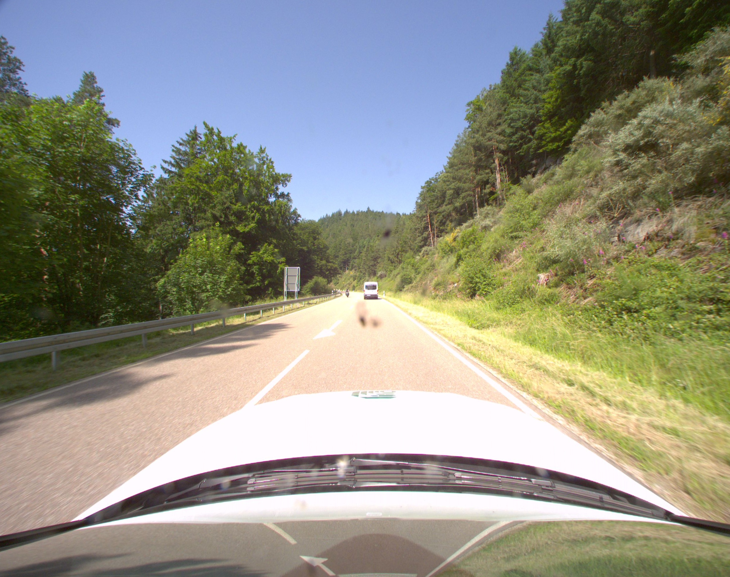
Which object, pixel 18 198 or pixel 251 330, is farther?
pixel 251 330

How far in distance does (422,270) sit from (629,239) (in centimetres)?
3729

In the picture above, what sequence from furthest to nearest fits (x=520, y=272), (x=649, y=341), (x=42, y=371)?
(x=520, y=272)
(x=649, y=341)
(x=42, y=371)

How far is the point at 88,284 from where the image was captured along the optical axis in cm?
1346

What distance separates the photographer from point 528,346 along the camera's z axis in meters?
6.92

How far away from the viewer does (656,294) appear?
690 centimetres

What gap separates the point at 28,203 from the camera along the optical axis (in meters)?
6.22

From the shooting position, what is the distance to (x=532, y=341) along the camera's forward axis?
746 cm

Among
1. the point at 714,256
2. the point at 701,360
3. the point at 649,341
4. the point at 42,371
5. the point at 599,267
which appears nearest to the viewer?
the point at 701,360

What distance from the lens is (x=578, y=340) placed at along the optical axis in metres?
6.61

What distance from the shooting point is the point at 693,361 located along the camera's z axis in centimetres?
463

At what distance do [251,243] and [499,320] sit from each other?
4134 centimetres

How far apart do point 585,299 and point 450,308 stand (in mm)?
7421

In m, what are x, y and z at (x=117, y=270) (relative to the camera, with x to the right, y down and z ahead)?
(-13.23, -0.82, 14.30)

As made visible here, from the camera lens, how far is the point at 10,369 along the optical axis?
19.4ft

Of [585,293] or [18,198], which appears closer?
[18,198]

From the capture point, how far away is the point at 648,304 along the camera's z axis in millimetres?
7081

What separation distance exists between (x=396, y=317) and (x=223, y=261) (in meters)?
12.0

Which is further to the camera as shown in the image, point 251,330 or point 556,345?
point 251,330

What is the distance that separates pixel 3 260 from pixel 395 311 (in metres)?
15.7

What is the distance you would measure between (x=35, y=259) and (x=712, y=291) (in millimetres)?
15941

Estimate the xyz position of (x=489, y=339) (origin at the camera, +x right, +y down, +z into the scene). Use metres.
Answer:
(3.36, 1.47, 7.68)

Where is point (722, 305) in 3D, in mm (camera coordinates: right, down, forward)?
(7725, 410, 5983)
